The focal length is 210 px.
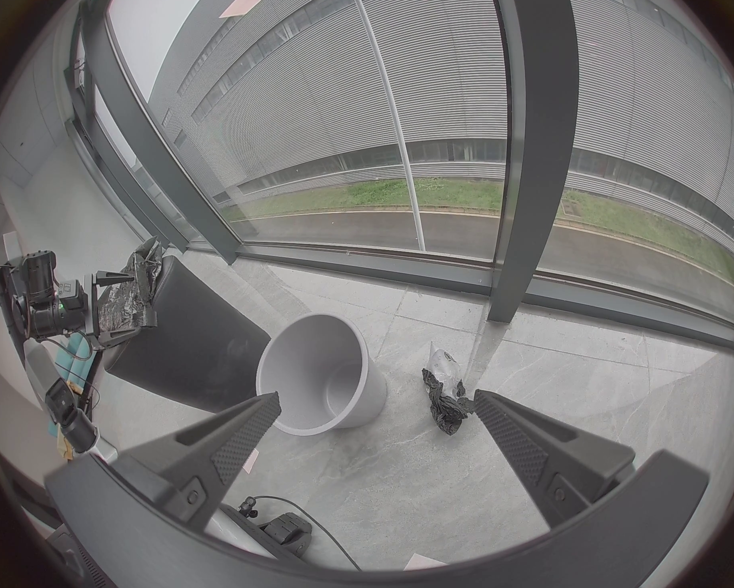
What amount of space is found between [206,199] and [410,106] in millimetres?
1197

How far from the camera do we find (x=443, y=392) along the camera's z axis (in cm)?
38.7

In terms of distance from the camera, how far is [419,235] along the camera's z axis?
1.926 ft

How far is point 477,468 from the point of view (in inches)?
12.75

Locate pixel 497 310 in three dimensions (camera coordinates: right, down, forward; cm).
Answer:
(31.6, 4.0, 45.4)

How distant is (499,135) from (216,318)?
69.8cm

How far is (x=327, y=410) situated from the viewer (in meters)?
0.494

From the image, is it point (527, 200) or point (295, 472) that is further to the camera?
point (295, 472)

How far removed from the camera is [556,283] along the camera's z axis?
430mm

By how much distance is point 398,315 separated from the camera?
23.89 inches

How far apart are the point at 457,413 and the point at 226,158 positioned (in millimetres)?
1071

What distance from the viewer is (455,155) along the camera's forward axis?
1.163ft

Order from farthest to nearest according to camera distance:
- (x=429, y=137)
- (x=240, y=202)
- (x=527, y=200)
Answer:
(x=240, y=202) → (x=429, y=137) → (x=527, y=200)

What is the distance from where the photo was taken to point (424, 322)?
0.565m

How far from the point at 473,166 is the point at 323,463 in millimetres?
759

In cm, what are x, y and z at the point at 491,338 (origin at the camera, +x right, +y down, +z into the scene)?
(31.2, 11.4, 47.1)

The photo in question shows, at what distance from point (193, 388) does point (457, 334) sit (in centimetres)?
66.6

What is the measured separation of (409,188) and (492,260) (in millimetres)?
304

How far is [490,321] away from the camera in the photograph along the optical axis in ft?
1.628

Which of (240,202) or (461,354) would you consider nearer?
(461,354)

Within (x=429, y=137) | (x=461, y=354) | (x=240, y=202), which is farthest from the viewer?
(x=240, y=202)

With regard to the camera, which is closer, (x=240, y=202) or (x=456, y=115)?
(x=456, y=115)

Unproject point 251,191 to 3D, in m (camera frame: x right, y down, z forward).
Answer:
(-0.473, -0.414, 0.735)
